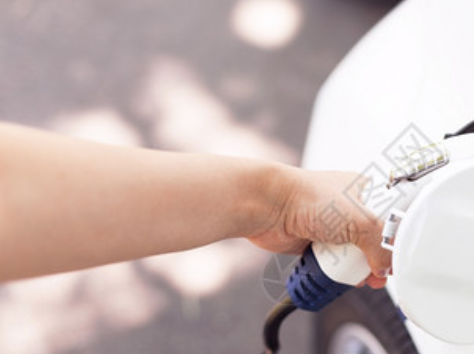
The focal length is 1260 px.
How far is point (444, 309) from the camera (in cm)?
106.1
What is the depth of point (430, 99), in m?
1.277
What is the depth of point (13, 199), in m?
0.974
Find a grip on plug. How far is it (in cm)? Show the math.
Position in the image: (313, 284)
Edges: (298, 263), (327, 303)
Size in the image = √((327 - 298)² + (303 - 263)²) = 49 px
Physical size ≈ 4.8 cm
Depth = focal length · physical size / size in the image = 1260 · 4.8 / 49 = 123.4 cm
